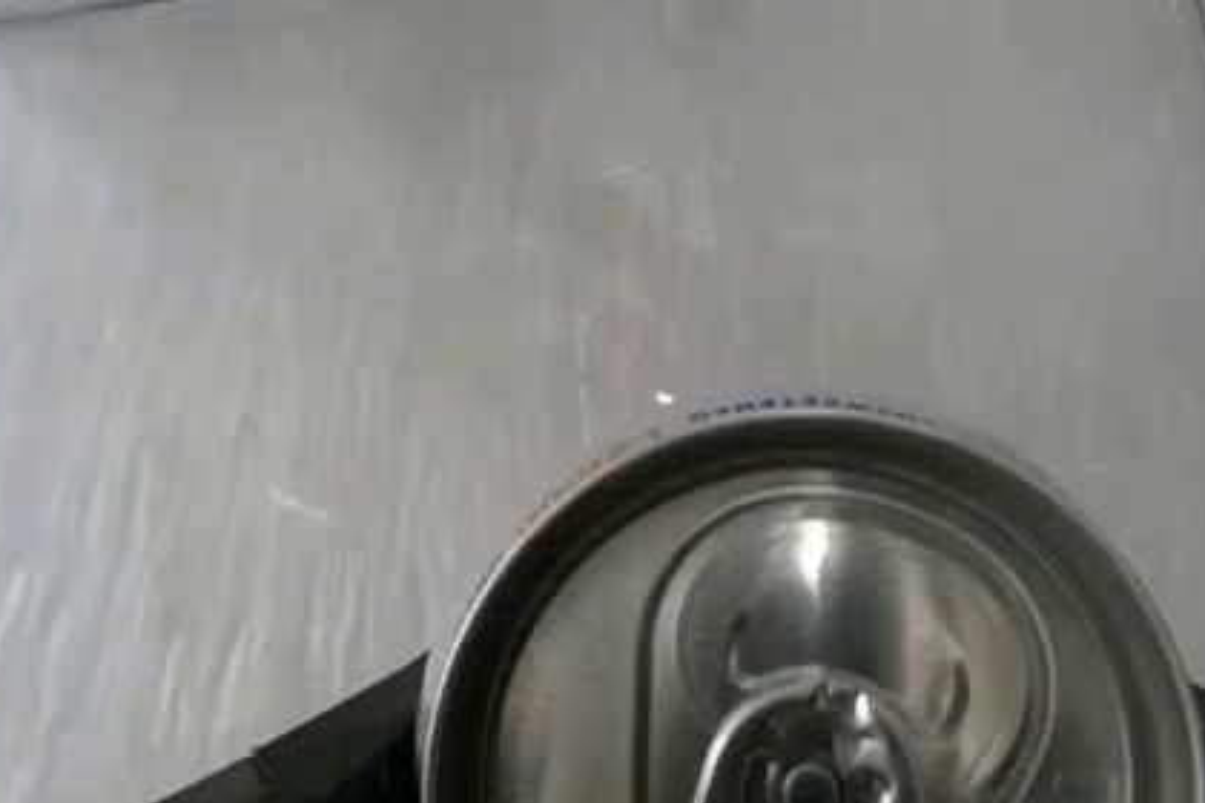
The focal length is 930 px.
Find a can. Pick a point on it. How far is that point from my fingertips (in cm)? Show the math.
Where the fingertips would meet: at (787, 686), depth ~ 11.0 cm
Can: at (813, 741), depth ~ 7.2 cm
Forward = object depth - fingertip depth = 7.2 - 11.0 = -3.8 cm
Right of the fingertips ~ -0.1 cm
Down from the fingertips ~ -0.2 cm
Straight-line distance = sqrt(forward**2 + right**2 + down**2) = sqrt((-3.8)**2 + (-0.1)**2 + (-0.2)**2) = 3.8 cm
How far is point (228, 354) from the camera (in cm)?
19.1
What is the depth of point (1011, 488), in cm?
7.1
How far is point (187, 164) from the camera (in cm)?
19.7
